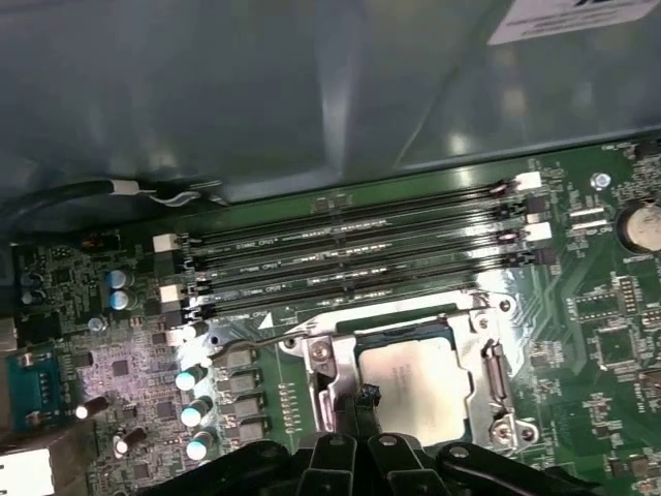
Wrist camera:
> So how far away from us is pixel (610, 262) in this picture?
Pixel (610, 262) sits about 18 cm away.
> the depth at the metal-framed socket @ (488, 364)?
Somewhere near 17 cm.
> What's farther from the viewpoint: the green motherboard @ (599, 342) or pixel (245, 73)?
The green motherboard @ (599, 342), it's more distant.
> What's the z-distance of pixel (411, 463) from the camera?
I'd say 10 cm.
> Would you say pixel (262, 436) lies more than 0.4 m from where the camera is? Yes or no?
No
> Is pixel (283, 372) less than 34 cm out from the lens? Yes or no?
Yes
